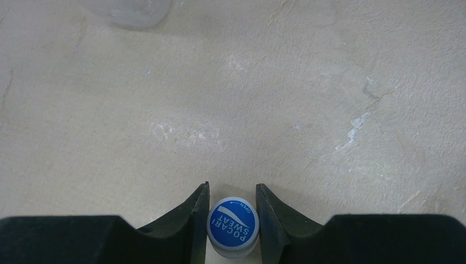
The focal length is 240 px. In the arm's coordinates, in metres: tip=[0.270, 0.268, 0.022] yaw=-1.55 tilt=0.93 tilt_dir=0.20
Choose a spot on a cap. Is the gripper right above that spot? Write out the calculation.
Cap: at (232, 218)
Going straight down, the gripper lands at: (233, 193)
Offset right in the image ≈ 0.005 m
Offset up in the image ≈ -0.011 m
Image right, in the arm's axes = (cos(yaw), sin(yaw)) = (cos(-1.55), sin(-1.55)) = (0.021, -1.000)
Image up, in the arm's axes = (-sin(yaw), cos(yaw)) = (1.000, 0.021)
Move = offset right · image right + offset up · image up = 0.005 · (0.021, -1.000) + (-0.011) · (1.000, 0.021) = (-0.011, -0.005) m
Goal = tip + move = (0.270, 0.268) + (-0.011, -0.005) = (0.259, 0.263) m
Length of the move = √((-0.011)² + (-0.005)²) = 0.012 m
Lined up (within 0.02 m)? 0.012 < 0.02, so yes
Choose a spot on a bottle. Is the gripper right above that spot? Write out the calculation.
Bottle: at (139, 14)
Going straight down, the gripper lands at: (233, 193)
Offset right in the image ≈ -0.074 m
Offset up in the image ≈ 0.136 m
Image right, in the arm's axes = (cos(yaw), sin(yaw)) = (cos(-1.55), sin(-1.55)) = (0.021, -1.000)
Image up, in the arm's axes = (-sin(yaw), cos(yaw)) = (1.000, 0.021)
Move = offset right · image right + offset up · image up = -0.074 · (0.021, -1.000) + 0.136 · (1.000, 0.021) = (0.134, 0.077) m
Goal = tip + move = (0.270, 0.268) + (0.134, 0.077) = (0.404, 0.345) m
Length of the move = √(0.134² + 0.077²) = 0.155 m
Lined up (within 0.02 m)? 0.155 ≥ 0.02, so no
